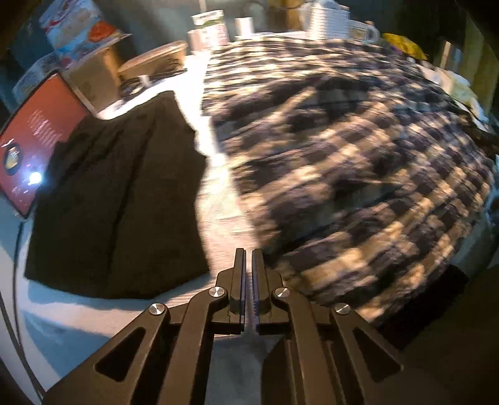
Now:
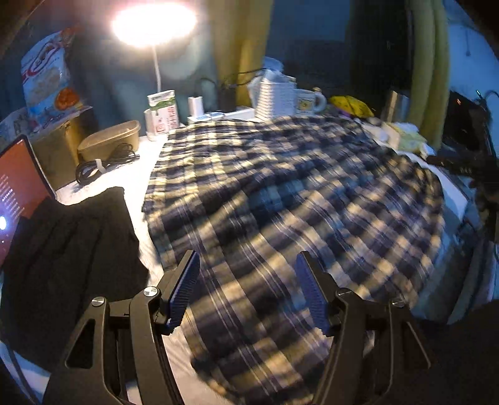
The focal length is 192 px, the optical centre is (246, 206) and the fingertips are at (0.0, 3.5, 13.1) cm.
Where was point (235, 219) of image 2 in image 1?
[305, 110]
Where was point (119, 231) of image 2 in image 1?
[173, 125]
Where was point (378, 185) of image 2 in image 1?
[435, 117]
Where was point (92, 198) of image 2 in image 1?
[140, 106]
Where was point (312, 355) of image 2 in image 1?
[386, 255]
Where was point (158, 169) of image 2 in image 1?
[210, 76]
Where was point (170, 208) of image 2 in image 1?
[234, 97]
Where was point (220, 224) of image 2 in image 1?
[290, 111]
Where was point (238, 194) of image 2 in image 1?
[306, 89]
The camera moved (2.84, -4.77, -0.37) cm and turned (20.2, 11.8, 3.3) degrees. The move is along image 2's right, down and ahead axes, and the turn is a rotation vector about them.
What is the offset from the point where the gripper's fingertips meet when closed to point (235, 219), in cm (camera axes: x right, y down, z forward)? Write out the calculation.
In image 1: (305, 110)
Lens distortion: too large to triangulate
Estimated depth ≈ 20.4 cm
Right of the camera = (x - centre x) · depth / focal length = (235 - 246) · 20.4 / 192 = -1.2 cm
Down from the camera = (y - centre y) · depth / focal length = (219 - 206) · 20.4 / 192 = 1.4 cm
Offset = (right, down, depth) - fingertips = (-1.2, 1.4, 20.4) - (0.0, 3.5, 13.1) = (-1.2, -2.1, 7.3) cm
If I closed now, would that point be between the fingertips? no
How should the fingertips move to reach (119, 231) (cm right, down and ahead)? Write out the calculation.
In image 1: (173, 125)
Lens distortion: too large to triangulate
Estimated depth ≈ 19.4 cm
Right of the camera ≈ -15.5 cm
Down from the camera ≈ 3.0 cm
Offset = (right, down, depth) - fingertips = (-15.5, 3.0, 19.4) - (0.0, 3.5, 13.1) = (-15.5, -0.5, 6.3) cm
If I closed now, would that point be between the fingertips? no
